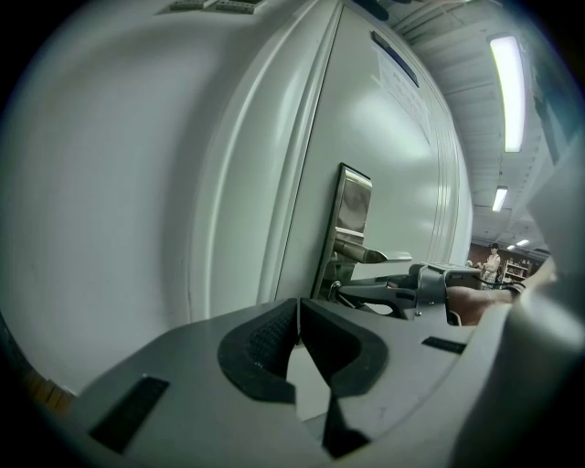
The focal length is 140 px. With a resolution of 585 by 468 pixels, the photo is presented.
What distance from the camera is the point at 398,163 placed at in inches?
9.88

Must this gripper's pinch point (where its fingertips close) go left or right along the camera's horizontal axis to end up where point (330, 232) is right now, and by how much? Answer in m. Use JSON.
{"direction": "right", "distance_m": 0.045}

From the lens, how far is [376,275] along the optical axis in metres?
0.269

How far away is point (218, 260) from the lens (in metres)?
0.132

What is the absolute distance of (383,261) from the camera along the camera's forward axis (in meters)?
0.163

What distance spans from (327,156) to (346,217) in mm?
94

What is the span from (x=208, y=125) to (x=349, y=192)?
19.9cm

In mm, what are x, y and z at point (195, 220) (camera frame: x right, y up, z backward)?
(-96, 12, -117)

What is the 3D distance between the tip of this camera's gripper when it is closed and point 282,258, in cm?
7.8

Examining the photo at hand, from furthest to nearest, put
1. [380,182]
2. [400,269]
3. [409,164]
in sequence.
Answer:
[400,269] → [409,164] → [380,182]

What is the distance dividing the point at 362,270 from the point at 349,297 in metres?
0.086

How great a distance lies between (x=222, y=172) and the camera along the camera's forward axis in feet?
0.385

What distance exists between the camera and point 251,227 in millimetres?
149

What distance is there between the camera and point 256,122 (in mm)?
123

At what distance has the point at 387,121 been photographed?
0.736 feet

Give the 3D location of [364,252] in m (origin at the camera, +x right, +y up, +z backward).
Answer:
(0.093, -0.027, -0.172)

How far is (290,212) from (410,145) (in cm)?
39.3

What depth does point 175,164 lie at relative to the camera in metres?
0.106

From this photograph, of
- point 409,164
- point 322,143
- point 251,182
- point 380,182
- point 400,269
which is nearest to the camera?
point 251,182

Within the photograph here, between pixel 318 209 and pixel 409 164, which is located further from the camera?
pixel 409 164

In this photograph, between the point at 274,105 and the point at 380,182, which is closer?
the point at 274,105

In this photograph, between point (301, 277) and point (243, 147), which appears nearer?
point (243, 147)

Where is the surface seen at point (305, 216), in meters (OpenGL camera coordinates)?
(0.015, 0.023, -0.187)

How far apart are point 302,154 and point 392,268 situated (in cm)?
32.8

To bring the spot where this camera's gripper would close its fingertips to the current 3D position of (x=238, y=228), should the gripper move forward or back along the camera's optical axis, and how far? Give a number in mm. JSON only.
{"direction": "forward", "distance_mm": 30}

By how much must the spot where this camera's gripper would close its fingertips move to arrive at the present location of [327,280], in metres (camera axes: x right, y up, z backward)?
(0.043, -0.020, -0.095)

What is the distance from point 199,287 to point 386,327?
16.6 cm
